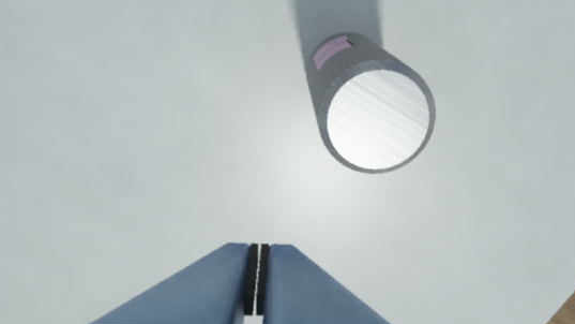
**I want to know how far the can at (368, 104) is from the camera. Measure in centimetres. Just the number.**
24.1

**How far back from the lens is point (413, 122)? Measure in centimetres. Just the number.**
24.4

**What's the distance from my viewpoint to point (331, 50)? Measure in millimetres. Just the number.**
304

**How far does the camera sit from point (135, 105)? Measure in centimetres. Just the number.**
37.7

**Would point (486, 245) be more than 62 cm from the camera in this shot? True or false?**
False.

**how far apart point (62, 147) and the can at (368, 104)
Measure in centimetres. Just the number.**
24.2

